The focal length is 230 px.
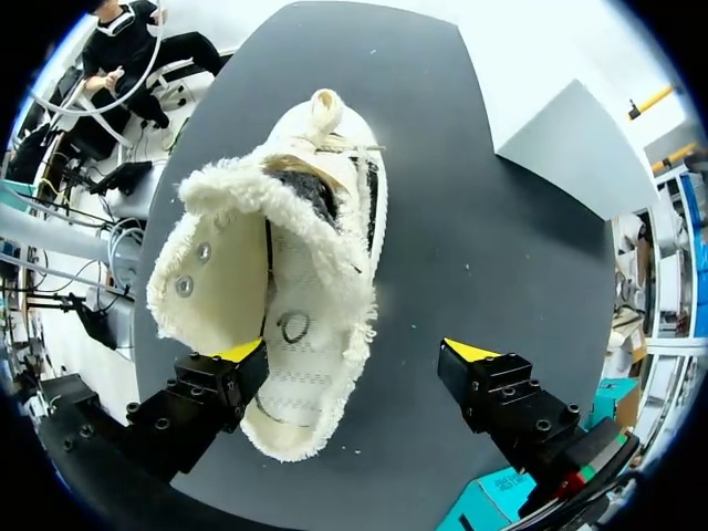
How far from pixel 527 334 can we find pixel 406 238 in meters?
0.165

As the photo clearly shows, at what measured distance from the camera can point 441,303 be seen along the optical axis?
0.181m

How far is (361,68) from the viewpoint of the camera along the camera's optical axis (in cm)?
20.9

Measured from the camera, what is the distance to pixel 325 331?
16.1 centimetres

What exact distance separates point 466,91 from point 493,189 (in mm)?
149

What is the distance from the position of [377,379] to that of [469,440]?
135 mm

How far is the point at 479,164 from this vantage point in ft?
0.661

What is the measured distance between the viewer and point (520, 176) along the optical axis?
206 mm

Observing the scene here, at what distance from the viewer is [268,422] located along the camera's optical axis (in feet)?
0.459

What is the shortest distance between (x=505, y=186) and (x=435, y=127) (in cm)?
9.6

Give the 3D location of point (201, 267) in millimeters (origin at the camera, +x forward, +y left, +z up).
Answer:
(95, 73, -3)

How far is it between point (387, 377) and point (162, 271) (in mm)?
170

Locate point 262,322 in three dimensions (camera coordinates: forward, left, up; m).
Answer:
(0.157, 0.066, -0.044)

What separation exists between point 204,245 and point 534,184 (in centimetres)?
32.1

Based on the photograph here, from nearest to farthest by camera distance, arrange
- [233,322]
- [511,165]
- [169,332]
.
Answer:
[169,332], [233,322], [511,165]

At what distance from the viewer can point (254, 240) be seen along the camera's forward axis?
14.0 centimetres

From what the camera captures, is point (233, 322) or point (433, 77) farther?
point (433, 77)

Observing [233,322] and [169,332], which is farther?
[233,322]

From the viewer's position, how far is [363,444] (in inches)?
6.32

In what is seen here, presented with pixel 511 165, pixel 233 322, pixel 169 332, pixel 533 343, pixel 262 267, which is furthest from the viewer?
pixel 511 165

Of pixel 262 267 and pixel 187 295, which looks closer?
pixel 187 295

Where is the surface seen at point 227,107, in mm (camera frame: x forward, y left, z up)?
(191, 142, 172)

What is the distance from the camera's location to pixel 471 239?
19.0 centimetres
